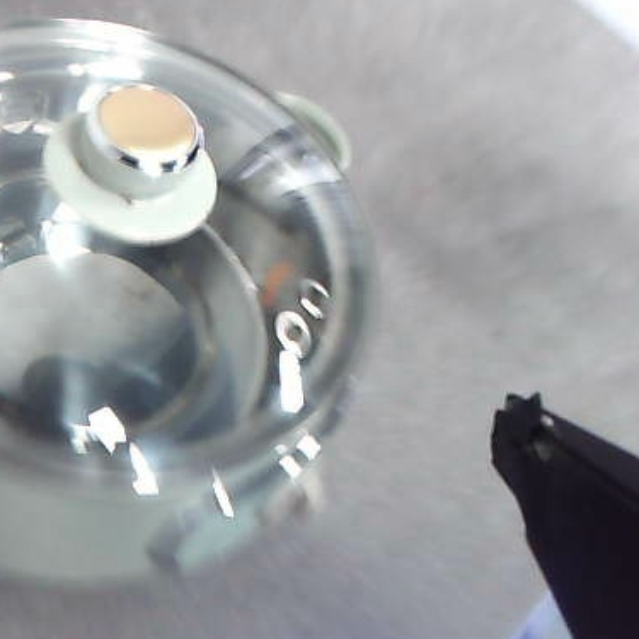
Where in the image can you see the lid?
(91, 249)
